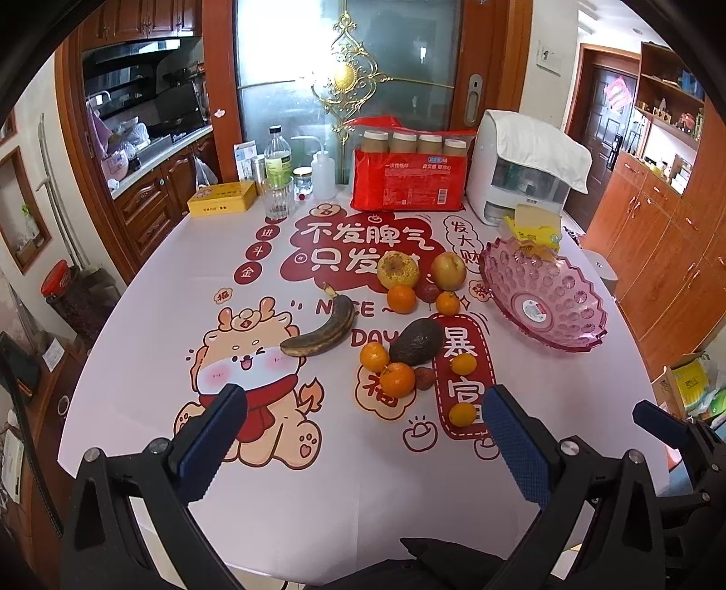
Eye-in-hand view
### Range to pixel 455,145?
From where the picture was taken, pixel 455,145 is about 56.3 cm away.

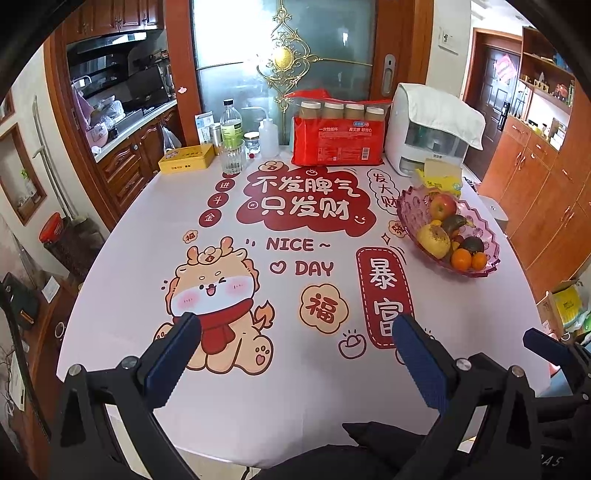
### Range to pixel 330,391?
From where the picture was taken, pixel 330,391 is about 27.8 cm away.

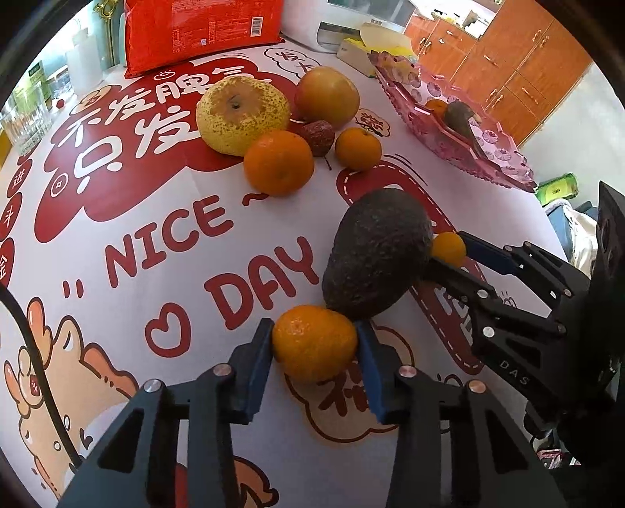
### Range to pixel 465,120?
From where the picture was taken, pixel 465,120 is about 21.5 cm away.

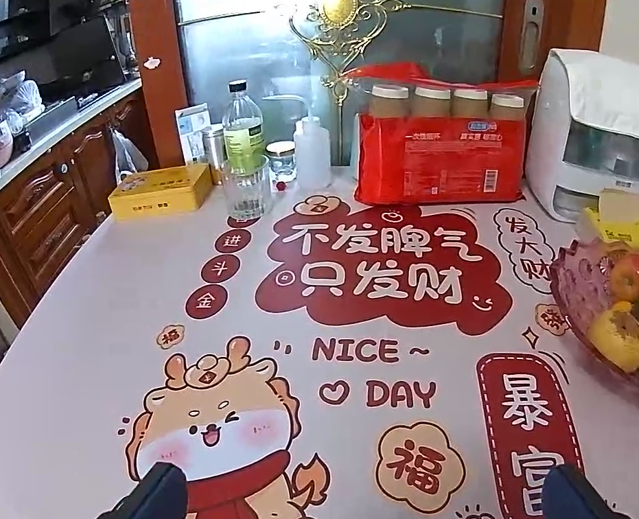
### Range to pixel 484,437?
From where the picture was taken, pixel 484,437 is about 34.7 cm away.

